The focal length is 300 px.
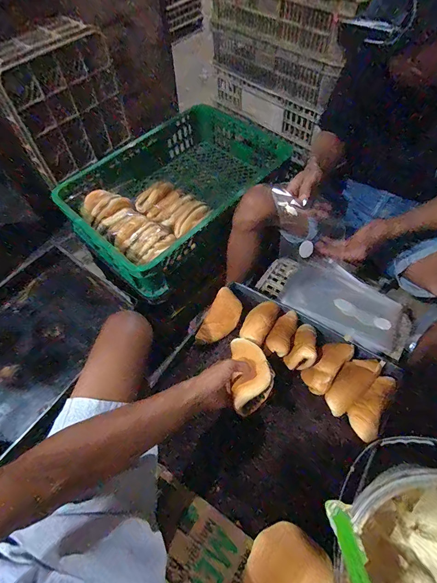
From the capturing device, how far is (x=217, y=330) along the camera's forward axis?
748 mm

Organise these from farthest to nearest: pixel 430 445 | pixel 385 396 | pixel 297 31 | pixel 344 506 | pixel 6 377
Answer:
pixel 297 31
pixel 6 377
pixel 385 396
pixel 430 445
pixel 344 506

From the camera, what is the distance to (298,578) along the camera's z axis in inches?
18.96

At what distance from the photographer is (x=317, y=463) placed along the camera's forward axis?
57.9cm

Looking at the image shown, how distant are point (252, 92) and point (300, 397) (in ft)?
3.723

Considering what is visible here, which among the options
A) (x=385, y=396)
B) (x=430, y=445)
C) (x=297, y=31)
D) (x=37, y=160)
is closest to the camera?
(x=430, y=445)

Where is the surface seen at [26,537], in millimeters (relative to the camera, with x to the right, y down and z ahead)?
(-244, 312, 387)

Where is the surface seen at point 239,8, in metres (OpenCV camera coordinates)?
(0.072, -0.945, 1.019)

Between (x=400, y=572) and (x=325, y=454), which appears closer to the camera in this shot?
(x=400, y=572)

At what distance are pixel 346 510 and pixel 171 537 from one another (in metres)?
0.305

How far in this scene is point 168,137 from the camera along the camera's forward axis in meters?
1.058

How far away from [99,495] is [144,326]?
0.931ft

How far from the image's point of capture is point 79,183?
0.926 meters

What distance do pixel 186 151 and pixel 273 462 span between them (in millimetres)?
1009

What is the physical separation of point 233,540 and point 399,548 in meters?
0.261

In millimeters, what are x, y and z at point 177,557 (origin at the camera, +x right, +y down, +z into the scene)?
(-69, 449, 514)

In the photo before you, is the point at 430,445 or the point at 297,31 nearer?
the point at 430,445

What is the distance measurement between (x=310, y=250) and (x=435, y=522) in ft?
1.583

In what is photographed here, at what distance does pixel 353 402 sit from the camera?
0.628 meters

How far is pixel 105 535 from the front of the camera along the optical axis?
40.7cm

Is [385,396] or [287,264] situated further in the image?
[287,264]

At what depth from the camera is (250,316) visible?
2.471 feet

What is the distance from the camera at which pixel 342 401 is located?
62.8cm
